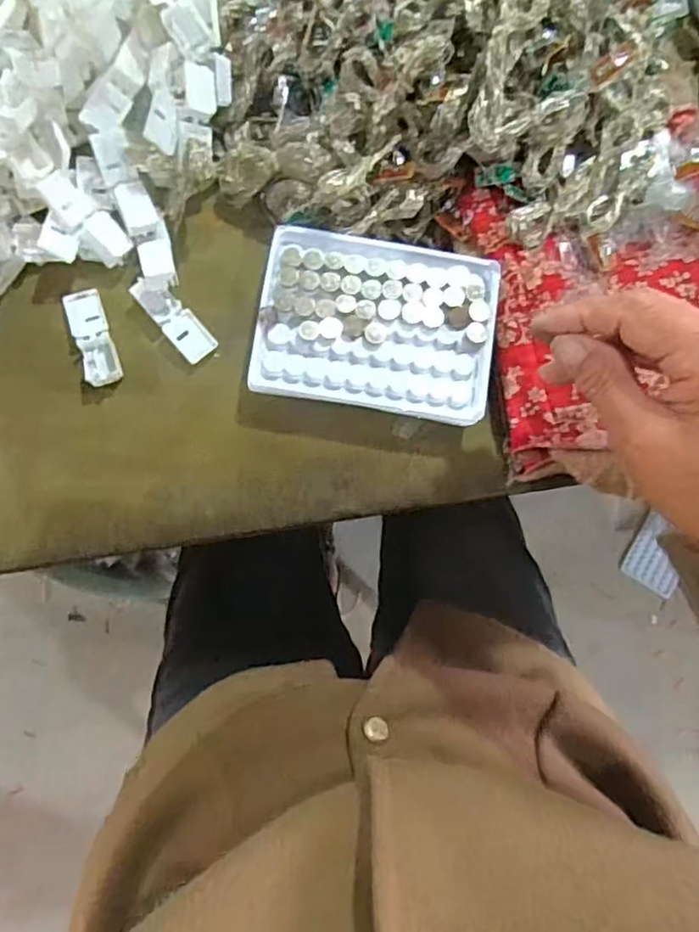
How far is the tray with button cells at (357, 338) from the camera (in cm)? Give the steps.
Edges: (258, 305), (493, 344)
True size ≈ 13.5 cm
Size in the image = √((493 - 258)² + (344 - 305)²) = 238 px
Focal length ≈ 630 px
Depth = focal length · true size / size in the image = 630 · 13.5 / 238 = 35.7 cm
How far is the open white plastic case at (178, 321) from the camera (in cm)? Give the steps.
Edges: (140, 277), (206, 358)
True size ≈ 5.9 cm
Size in the image = √((206 - 140)² + (358 - 277)²) = 104 px
Depth = focal length · true size / size in the image = 630 · 5.9 / 104 = 35.7 cm
